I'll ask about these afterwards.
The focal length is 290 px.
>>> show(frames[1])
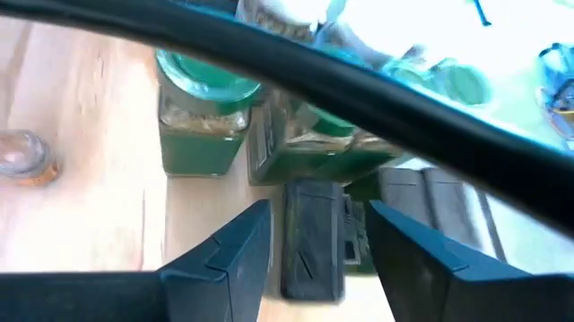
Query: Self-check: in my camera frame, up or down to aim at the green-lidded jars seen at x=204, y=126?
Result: Up.
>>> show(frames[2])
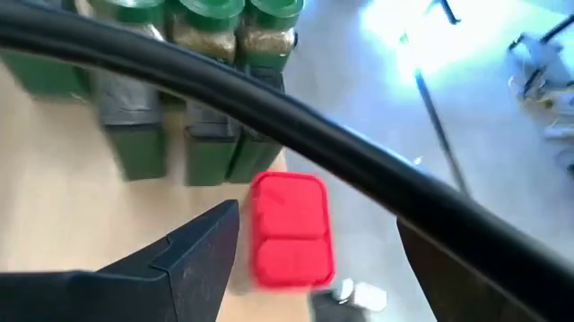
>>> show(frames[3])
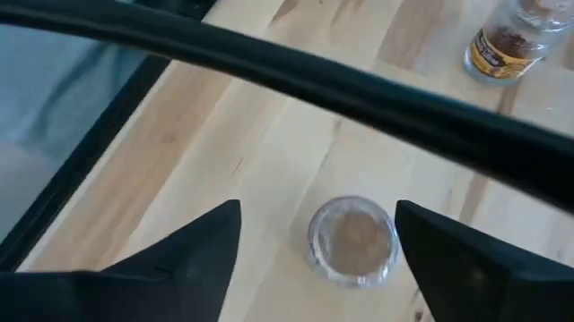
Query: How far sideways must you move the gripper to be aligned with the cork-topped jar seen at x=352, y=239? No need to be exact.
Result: Right 3 cm.
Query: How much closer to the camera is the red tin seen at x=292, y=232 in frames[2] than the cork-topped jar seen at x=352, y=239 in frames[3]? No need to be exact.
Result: 3 cm.
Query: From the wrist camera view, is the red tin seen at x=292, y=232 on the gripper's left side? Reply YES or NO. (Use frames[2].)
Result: YES.
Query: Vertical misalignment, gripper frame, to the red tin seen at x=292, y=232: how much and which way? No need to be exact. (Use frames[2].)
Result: Down 3 cm.
